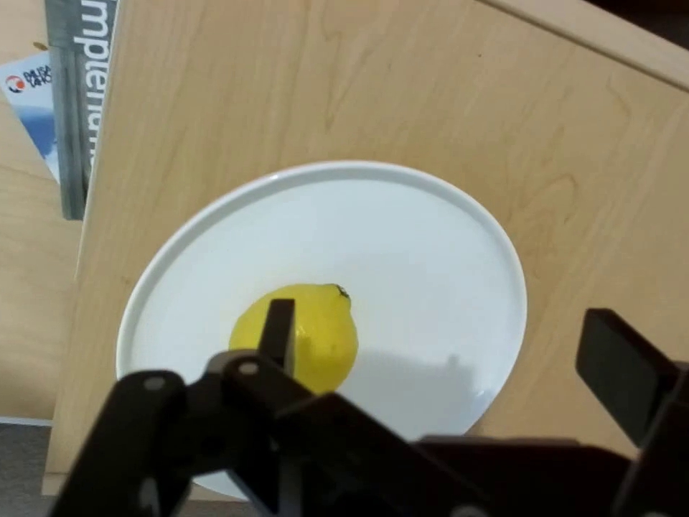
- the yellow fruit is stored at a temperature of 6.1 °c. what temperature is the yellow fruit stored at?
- 6.1 °c
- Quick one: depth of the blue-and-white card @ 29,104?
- 277 millimeters
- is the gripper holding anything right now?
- no, its jaws are open
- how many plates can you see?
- there's just one plate.
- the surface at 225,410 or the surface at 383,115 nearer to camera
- the surface at 225,410
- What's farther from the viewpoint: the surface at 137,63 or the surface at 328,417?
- the surface at 137,63
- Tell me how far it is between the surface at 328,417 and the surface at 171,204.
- 221 millimeters
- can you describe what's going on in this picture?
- a yellow lemon-like fruit sits on a white plate on a light wood surface, with dark gripper parts reaching in from the bottom and right. at the top left there's a grey item with white lettering and a blue-and-white card partly tucked under it.
